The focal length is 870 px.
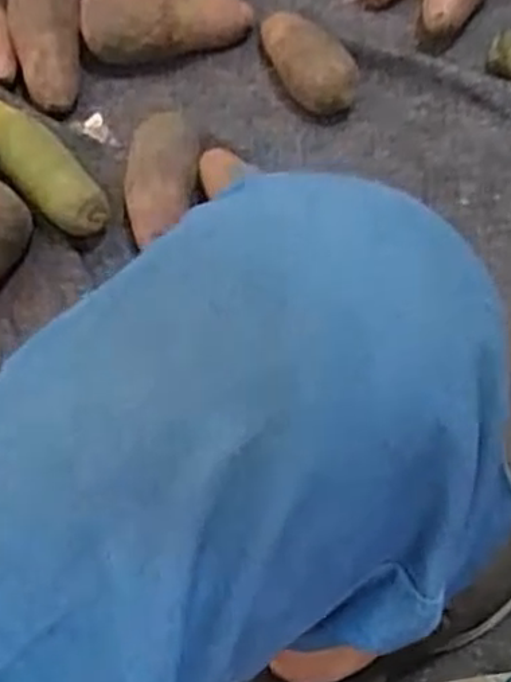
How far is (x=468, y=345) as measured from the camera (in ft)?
0.758

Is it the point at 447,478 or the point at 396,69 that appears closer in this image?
the point at 447,478

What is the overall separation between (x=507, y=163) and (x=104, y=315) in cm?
65.1

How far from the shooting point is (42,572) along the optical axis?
0.838 ft

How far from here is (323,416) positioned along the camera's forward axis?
22.5cm

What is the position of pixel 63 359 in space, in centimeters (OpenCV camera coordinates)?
(-5.7, 0.6, 26.7)

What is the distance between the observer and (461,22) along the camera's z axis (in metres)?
0.924

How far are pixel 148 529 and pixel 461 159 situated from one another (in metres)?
0.665

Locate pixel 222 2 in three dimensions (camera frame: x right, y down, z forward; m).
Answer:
(-0.031, -0.339, 0.937)

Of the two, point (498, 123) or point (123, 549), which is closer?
point (123, 549)

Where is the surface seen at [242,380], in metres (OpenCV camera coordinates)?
(-0.003, 0.010, 0.226)

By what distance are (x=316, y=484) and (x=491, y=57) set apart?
745 mm

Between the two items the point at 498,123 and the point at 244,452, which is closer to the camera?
the point at 244,452

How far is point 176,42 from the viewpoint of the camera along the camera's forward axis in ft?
3.057

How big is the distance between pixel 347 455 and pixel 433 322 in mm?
42

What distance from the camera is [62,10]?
3.018 feet

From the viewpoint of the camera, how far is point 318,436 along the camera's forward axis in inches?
8.93

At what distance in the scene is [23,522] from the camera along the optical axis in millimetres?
258

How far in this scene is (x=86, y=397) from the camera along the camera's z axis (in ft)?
0.826
